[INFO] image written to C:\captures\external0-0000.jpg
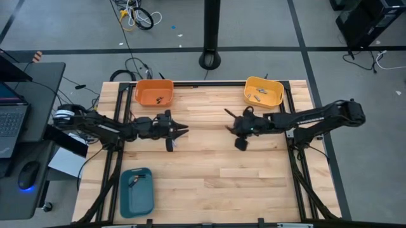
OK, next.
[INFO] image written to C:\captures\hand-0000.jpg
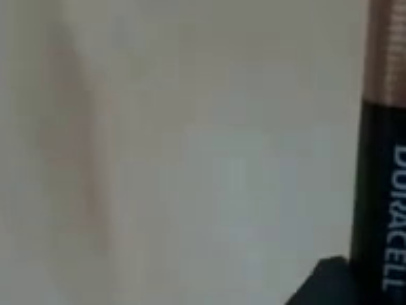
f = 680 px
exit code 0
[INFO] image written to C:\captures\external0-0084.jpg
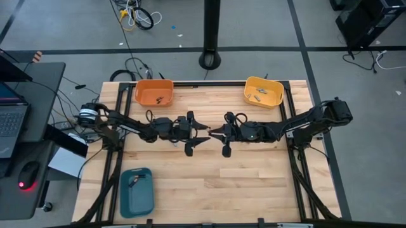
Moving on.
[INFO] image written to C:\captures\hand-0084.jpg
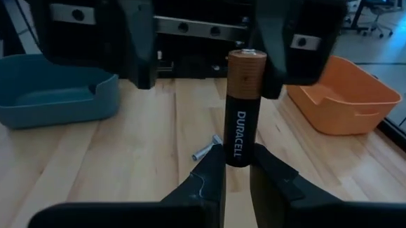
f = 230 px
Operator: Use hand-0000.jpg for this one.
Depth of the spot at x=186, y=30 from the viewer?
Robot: 10.2 inches.
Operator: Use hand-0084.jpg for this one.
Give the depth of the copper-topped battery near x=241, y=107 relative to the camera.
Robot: 3.7 inches.
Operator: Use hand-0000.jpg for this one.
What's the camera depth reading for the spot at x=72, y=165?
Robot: 9.6 inches.
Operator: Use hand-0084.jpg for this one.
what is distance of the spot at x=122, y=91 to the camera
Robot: 19.7 inches.
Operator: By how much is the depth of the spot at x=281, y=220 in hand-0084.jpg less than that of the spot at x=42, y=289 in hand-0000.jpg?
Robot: 6.4 inches.
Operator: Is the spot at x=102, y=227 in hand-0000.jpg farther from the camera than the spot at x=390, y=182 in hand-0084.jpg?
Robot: Nope.
